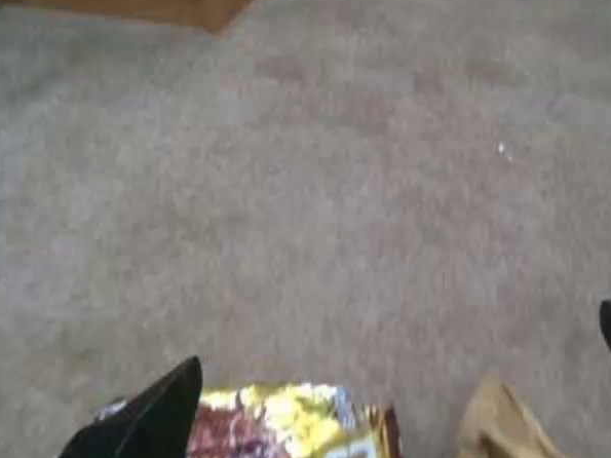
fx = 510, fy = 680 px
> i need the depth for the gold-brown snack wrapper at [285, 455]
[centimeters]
28.2 centimeters
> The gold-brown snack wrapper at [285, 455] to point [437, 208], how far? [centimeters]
22.7 centimeters
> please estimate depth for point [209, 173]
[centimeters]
50.2 centimeters
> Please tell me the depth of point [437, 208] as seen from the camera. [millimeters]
436 millimeters
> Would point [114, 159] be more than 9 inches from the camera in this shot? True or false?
true
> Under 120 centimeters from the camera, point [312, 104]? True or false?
true
